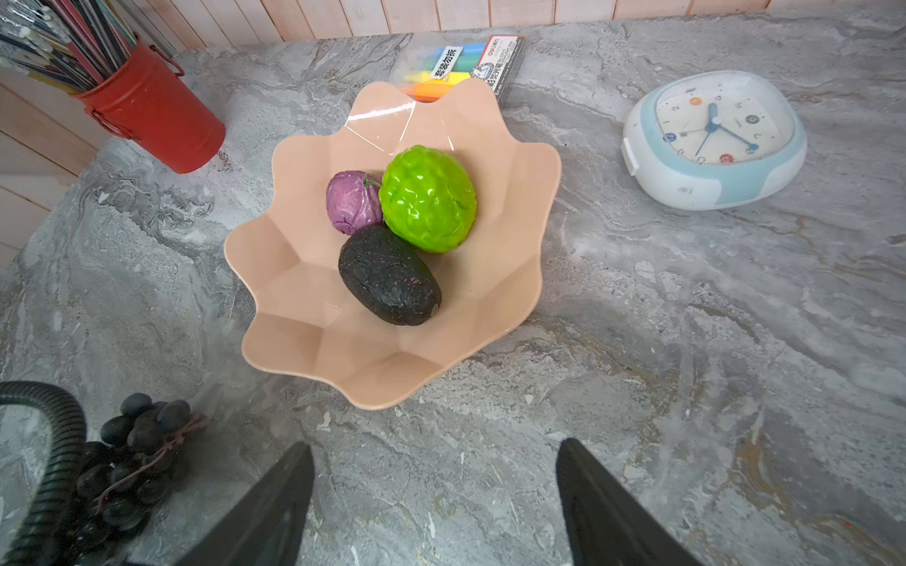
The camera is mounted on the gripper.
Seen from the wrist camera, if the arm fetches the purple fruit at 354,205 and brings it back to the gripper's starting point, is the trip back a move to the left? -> No.
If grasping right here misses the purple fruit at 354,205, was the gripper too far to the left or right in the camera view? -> Right.
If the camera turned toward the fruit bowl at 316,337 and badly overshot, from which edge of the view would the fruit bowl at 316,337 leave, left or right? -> Right.
